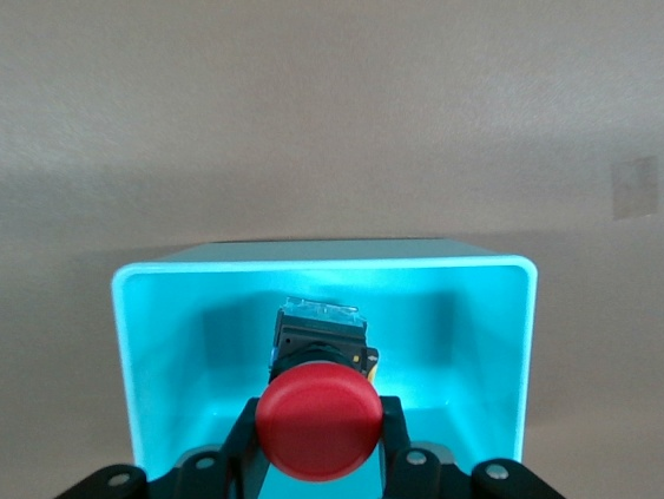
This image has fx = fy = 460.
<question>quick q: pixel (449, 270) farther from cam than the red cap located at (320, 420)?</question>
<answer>Yes</answer>
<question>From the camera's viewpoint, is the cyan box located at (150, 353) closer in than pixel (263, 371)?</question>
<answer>Yes</answer>
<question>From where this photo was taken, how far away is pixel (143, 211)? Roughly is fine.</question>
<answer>Around 22 cm</answer>
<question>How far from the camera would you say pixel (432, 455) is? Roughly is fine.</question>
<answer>Around 12 cm</answer>
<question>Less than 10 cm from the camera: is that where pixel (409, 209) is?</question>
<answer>No</answer>
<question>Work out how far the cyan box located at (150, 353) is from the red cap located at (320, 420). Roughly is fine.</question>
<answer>Around 8 cm</answer>
